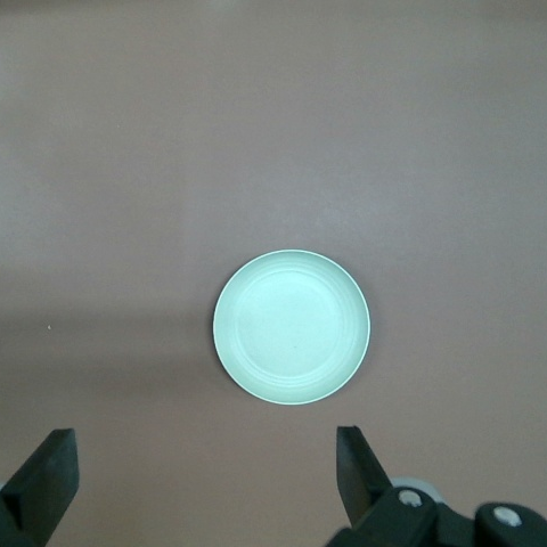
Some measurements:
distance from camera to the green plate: 652 mm
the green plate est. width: 226 mm
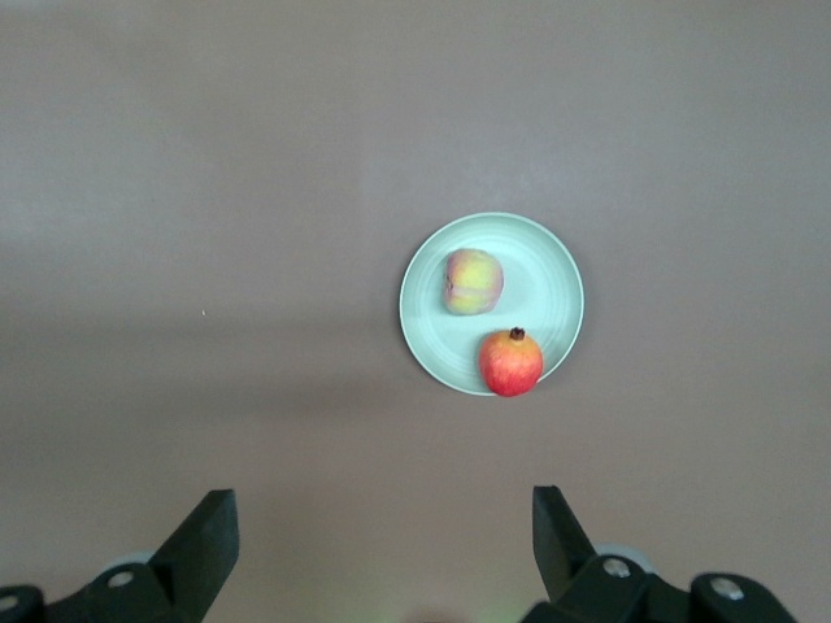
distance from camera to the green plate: 631 mm
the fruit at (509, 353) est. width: 73 mm
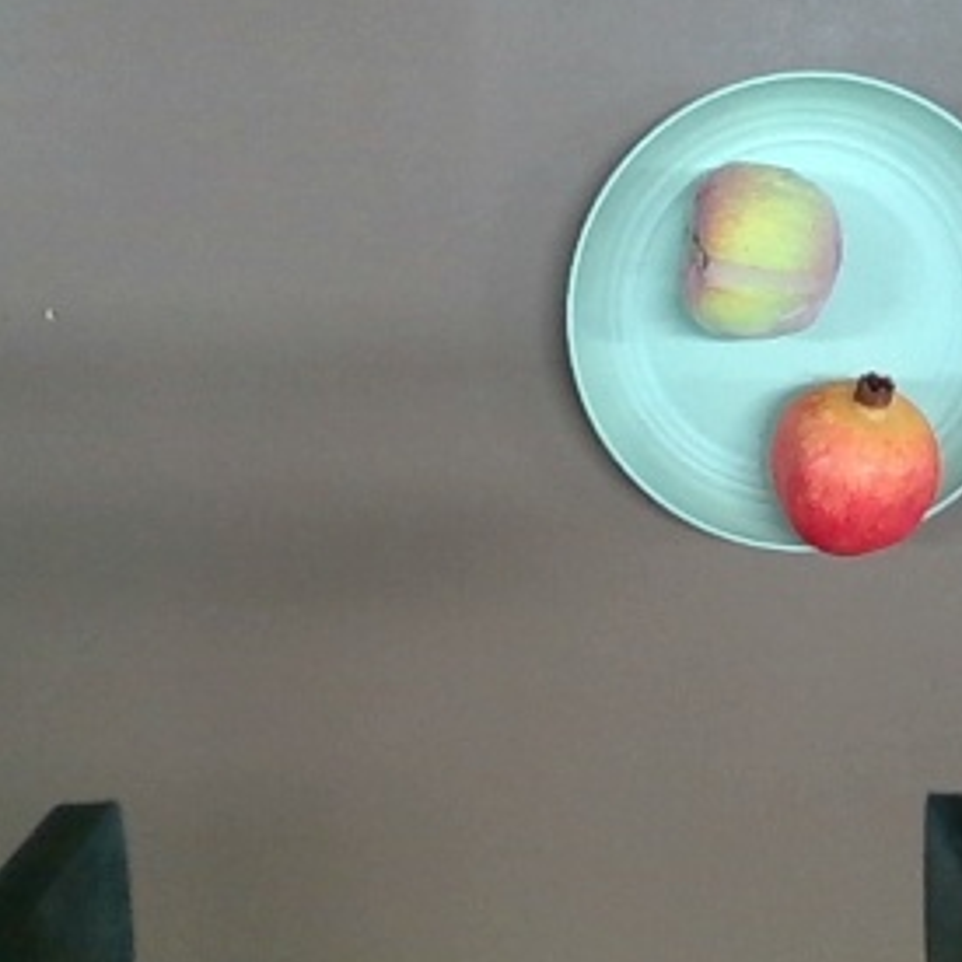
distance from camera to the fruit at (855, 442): 601 mm
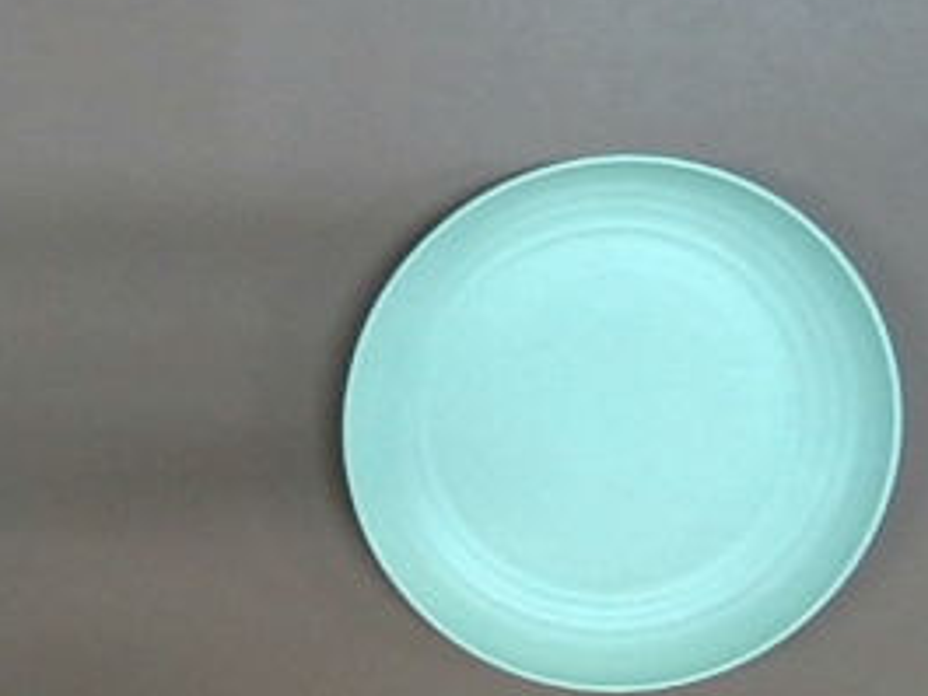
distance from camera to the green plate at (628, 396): 565 mm
